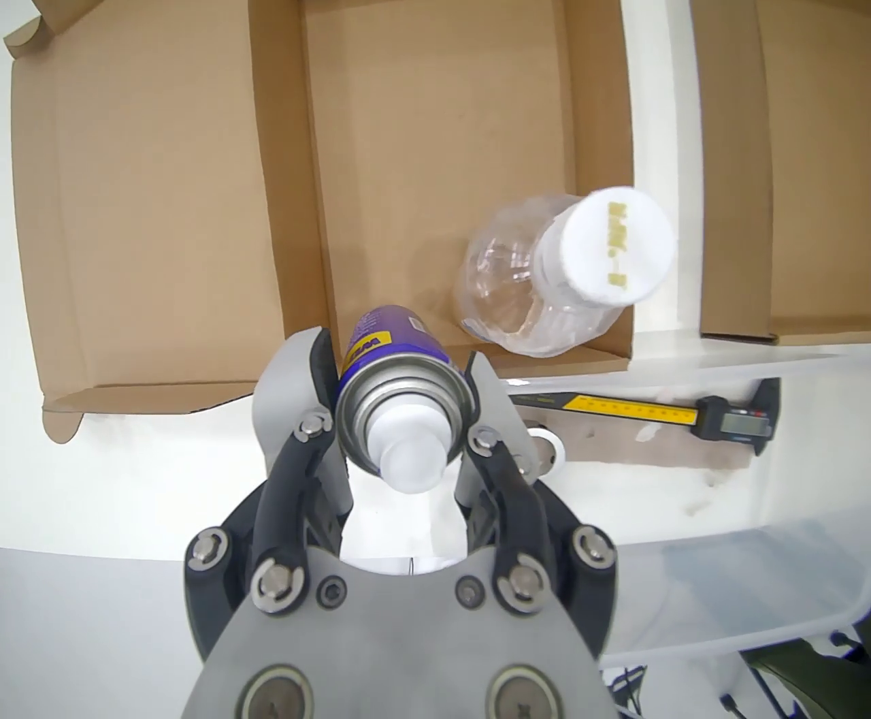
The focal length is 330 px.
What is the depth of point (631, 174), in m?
0.180
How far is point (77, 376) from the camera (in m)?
0.263
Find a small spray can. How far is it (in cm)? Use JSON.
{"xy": [403, 410], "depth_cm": 9.5}
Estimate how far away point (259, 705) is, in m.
0.045
